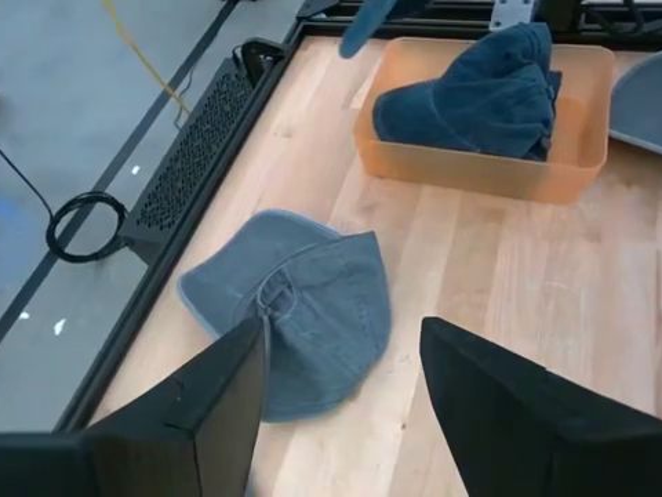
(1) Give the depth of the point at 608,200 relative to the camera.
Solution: 0.495 meters
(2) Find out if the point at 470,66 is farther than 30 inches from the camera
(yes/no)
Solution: no
